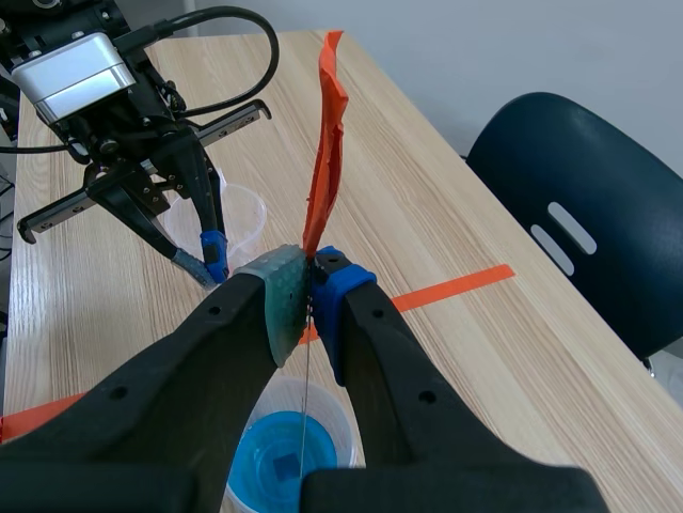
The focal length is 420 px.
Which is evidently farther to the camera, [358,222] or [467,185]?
[467,185]

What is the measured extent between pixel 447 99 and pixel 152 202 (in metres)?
0.93

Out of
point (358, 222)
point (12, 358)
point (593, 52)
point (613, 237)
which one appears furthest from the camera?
point (593, 52)

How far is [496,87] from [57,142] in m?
0.90

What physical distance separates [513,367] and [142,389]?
43.2 cm

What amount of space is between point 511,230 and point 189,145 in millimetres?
445

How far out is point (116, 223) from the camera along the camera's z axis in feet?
1.60

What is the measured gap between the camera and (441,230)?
1.783 ft

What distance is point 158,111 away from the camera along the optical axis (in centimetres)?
25.4

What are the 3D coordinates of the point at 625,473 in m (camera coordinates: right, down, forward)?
(0.254, 0.201, 0.377)

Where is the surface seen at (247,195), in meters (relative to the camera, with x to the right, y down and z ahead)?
(-0.104, -0.061, 0.430)

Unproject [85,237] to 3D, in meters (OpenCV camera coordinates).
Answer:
(-0.299, -0.019, 0.470)

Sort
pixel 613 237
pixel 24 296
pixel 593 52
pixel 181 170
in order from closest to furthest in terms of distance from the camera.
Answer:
pixel 181 170, pixel 24 296, pixel 613 237, pixel 593 52

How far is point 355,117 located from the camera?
0.68 meters

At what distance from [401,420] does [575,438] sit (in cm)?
41.7

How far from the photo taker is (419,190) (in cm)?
58.8

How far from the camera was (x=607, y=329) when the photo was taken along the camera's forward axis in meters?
0.47

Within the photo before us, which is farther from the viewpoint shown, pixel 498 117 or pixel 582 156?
pixel 498 117

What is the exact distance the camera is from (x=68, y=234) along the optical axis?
0.47m

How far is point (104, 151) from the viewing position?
24.4 centimetres

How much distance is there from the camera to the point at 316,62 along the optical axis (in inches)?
30.74

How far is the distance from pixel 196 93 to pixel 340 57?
29.5 cm

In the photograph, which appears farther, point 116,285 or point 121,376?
point 116,285
